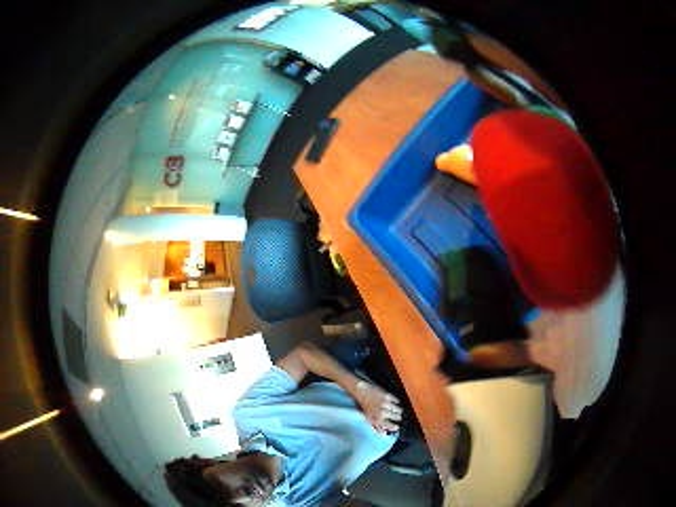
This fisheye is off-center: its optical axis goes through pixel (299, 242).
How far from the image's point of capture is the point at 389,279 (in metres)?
0.300
